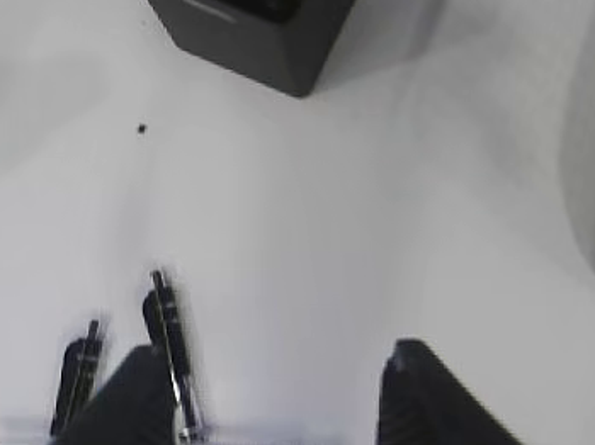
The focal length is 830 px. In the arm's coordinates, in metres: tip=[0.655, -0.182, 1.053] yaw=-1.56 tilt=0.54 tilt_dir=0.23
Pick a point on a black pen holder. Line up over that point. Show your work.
Black pen holder: pixel (215, 16)
Going straight down, the gripper lands at: (332, 301)
Offset right in the picture ≈ -0.042 m
Offset up in the picture ≈ 0.112 m
Picture right, in the arm's axes = (cos(yaw), sin(yaw)) = (cos(-1.56), sin(-1.56)) = (0.011, -1.000)
Picture up, in the arm's axes = (-sin(yaw), cos(yaw)) = (1.000, 0.011)
Move = offset right · picture right + offset up · picture up = -0.042 · (0.011, -1.000) + 0.112 · (1.000, 0.011) = (0.112, 0.043) m
New position = tip + move = (0.655, -0.182) + (0.112, 0.043) = (0.767, -0.139) m
Distance to move = √(0.112² + 0.043²) = 0.120 m
Already lined up (within 0.02 m)? 0.120 ≥ 0.02, so no
